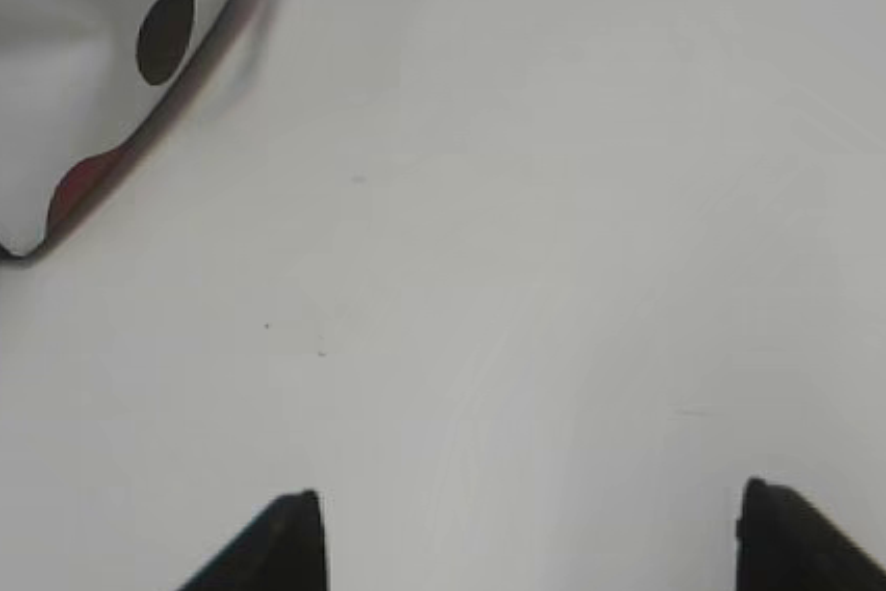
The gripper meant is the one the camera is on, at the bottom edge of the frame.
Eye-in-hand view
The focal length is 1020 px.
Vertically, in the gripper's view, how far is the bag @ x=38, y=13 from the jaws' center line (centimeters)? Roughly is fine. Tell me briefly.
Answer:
3 centimeters up.
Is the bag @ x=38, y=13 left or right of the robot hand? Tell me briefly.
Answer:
I'd say left.
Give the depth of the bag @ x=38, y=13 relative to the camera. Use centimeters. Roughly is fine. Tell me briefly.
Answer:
40 centimeters from the camera.
